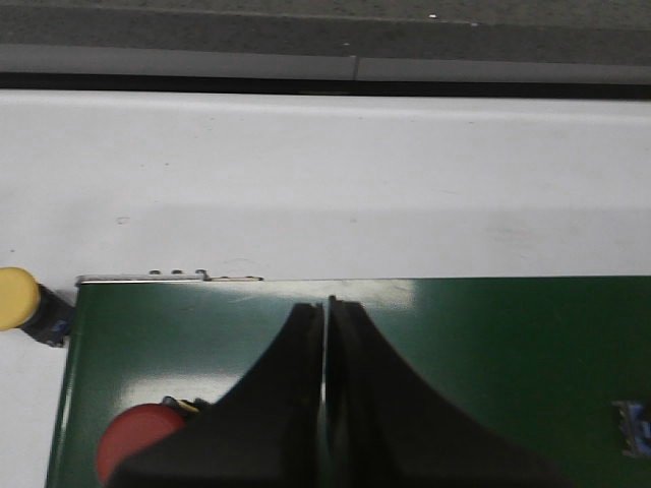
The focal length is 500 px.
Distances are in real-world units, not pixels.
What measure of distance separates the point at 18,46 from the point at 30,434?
11.12 inches

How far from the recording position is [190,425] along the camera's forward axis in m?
0.067

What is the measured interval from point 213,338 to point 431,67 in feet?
0.896

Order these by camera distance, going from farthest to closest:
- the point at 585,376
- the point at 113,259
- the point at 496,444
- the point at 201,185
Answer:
1. the point at 201,185
2. the point at 113,259
3. the point at 585,376
4. the point at 496,444

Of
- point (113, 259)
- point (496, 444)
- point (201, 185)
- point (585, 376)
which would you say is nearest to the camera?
point (496, 444)

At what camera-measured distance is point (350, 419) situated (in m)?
0.087

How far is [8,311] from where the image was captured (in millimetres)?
287

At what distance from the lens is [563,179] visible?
1.357 ft

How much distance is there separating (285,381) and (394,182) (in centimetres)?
33.8

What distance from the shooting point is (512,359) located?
11.57 inches

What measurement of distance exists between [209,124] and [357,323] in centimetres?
34.6

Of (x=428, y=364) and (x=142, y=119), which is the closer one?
(x=428, y=364)

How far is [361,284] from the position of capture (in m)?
0.305

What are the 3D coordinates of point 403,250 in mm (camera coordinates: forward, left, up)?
(385, -60, -23)

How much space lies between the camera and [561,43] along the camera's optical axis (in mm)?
363

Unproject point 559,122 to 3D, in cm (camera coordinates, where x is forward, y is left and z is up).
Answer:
(43.4, -20.2, 8.5)

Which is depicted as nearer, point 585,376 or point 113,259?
point 585,376

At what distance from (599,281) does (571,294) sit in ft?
0.068

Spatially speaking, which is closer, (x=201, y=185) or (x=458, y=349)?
(x=458, y=349)

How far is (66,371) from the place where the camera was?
0.285 metres

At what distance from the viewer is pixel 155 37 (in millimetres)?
361

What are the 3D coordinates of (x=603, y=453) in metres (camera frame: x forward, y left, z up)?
(0.278, -0.153, -0.129)

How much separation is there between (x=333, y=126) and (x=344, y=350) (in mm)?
343
